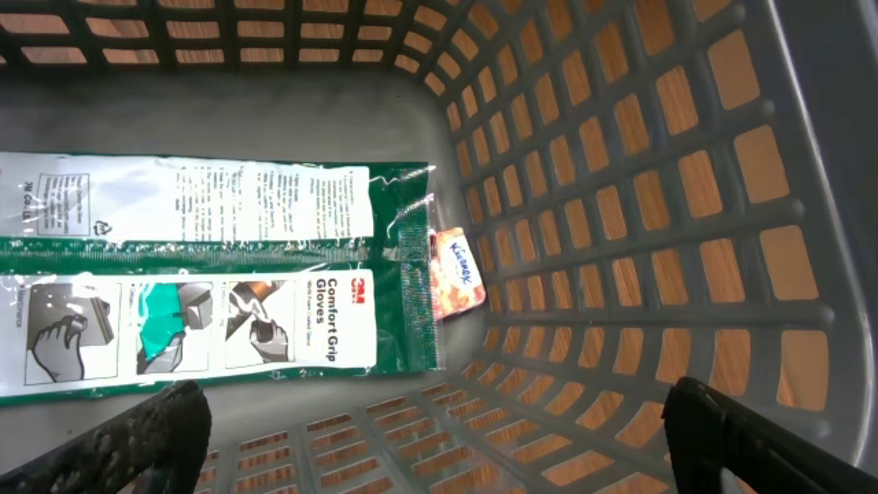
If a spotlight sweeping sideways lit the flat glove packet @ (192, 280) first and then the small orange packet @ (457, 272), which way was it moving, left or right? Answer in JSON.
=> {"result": "right"}
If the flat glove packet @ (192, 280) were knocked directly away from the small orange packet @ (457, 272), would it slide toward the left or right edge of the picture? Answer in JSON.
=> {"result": "left"}
